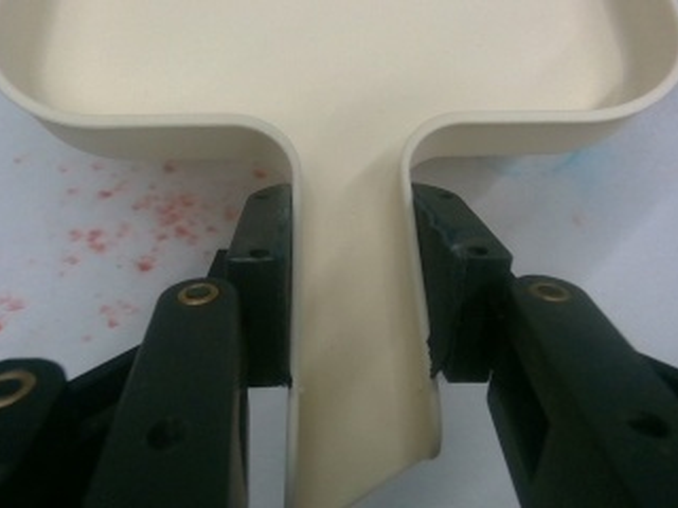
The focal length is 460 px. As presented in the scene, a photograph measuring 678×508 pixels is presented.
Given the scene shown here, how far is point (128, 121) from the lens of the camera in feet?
0.30

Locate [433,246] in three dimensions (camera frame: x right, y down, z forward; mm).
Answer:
(17, -1, 85)

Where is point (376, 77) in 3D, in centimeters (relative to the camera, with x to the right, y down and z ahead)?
(1.0, -4.7, 12.1)

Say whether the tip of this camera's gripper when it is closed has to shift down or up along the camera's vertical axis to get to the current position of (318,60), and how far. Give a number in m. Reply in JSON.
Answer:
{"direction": "up", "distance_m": 0.047}

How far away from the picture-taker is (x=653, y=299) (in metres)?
0.16

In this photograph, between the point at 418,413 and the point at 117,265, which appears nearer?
the point at 418,413

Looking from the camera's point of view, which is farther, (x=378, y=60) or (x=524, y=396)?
(x=378, y=60)

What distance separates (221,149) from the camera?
0.10 meters

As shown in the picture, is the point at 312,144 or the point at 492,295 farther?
the point at 312,144

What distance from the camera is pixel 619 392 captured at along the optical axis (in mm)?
53

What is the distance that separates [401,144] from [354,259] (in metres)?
0.03

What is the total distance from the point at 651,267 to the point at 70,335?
197 mm

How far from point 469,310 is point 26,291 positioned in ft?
0.49

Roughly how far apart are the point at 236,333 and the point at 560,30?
0.402 ft

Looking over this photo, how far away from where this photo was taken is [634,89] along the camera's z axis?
0.12 meters

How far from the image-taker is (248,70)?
0.12 m

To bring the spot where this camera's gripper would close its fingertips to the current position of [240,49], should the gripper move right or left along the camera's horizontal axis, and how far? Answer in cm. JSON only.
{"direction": "left", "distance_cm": 2.8}

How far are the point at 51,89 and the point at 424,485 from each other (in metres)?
0.15

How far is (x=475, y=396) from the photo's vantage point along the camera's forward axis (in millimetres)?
147

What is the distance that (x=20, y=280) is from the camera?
15.4 centimetres

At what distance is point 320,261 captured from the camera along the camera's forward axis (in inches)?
4.07

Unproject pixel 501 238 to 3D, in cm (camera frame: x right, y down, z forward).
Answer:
(5.6, -0.5, 16.0)

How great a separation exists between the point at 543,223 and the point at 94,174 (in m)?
0.16

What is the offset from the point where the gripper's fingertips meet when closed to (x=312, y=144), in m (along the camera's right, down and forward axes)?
(-0.008, -0.022, 0.005)

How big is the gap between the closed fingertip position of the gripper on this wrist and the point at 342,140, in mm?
24

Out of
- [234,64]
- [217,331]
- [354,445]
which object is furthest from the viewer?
[234,64]

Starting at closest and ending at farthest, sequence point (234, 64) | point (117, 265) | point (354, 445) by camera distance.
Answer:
point (354, 445)
point (234, 64)
point (117, 265)
